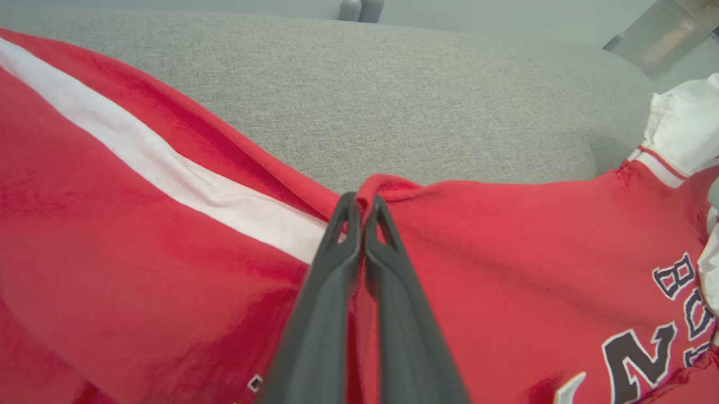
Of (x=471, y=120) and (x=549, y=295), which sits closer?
(x=549, y=295)

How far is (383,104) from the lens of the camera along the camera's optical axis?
0.790 feet

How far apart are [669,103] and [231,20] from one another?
361 mm

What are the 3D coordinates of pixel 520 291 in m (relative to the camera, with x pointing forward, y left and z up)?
(0.183, -0.092, -0.051)

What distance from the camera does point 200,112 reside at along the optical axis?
15.9 cm

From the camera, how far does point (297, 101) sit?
0.215 meters

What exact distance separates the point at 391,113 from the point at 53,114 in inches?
7.67

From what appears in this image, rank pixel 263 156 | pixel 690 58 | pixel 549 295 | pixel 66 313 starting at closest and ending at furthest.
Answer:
pixel 66 313 < pixel 263 156 < pixel 549 295 < pixel 690 58

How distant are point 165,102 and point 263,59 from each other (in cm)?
9.6

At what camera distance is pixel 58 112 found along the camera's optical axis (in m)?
0.125

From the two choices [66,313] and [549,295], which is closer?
[66,313]

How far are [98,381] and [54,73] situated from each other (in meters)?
0.130

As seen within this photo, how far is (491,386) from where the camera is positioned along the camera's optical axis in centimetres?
15.7

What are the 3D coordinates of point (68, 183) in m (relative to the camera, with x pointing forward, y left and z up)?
(0.117, 0.116, 0.007)

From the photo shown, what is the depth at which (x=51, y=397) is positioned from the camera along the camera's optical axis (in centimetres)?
9.2

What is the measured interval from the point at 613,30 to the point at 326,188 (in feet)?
4.036

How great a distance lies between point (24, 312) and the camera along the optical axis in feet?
0.291

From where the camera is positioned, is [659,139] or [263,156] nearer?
[263,156]

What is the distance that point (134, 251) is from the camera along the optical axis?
4.64 inches

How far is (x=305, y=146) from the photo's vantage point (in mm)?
196

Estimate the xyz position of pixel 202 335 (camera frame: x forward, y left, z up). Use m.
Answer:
(0.108, 0.054, -0.046)

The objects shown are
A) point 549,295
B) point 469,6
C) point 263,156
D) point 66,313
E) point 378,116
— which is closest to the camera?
point 66,313

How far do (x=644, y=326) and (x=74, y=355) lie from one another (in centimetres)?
29.7
